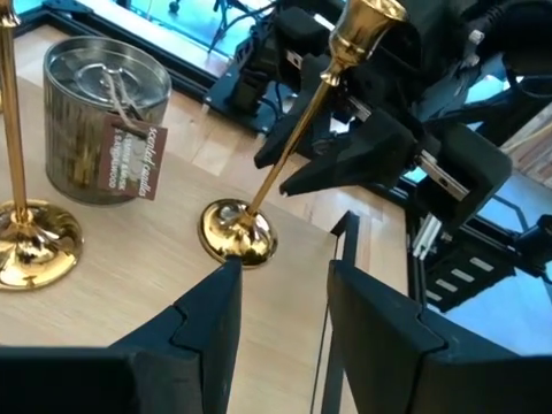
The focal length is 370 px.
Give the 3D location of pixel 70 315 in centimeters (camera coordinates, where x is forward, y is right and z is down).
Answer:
(21.4, -12.4, 6.6)

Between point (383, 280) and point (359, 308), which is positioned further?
point (383, 280)

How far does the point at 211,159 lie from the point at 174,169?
250mm

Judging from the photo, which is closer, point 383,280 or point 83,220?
point 83,220

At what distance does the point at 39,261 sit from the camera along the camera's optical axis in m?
0.22

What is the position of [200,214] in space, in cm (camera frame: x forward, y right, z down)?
(30.9, -6.4, 0.6)

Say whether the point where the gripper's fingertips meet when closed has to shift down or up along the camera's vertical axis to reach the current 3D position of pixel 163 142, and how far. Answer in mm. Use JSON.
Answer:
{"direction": "up", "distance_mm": 60}

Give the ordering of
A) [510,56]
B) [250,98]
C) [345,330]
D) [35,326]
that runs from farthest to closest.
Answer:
[250,98], [510,56], [35,326], [345,330]

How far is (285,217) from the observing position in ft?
1.14

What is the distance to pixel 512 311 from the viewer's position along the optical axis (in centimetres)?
215.8

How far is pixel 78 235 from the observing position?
0.24 m

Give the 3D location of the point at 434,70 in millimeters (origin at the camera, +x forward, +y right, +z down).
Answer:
(228, 94, -81)

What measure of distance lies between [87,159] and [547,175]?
3.95 meters

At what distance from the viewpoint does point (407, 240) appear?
66.1 centimetres

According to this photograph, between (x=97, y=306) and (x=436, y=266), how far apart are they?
0.71 metres

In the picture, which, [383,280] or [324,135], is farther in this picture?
[383,280]

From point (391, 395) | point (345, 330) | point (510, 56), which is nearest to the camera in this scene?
point (391, 395)

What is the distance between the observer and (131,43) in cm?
66.8

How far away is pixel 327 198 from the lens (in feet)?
2.10

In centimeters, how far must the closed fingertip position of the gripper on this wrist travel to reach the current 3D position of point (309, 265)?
21.8

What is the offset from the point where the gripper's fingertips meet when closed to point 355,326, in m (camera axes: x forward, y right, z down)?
(-0.024, 0.016, 0.007)

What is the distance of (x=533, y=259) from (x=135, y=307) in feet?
2.52

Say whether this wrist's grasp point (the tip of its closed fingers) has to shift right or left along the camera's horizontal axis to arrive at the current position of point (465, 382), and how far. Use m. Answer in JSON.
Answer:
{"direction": "right", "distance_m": 0.022}

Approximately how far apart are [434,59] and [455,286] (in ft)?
2.31

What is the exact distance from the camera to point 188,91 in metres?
0.66

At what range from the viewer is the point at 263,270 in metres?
0.30

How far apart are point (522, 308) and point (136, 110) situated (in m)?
2.57
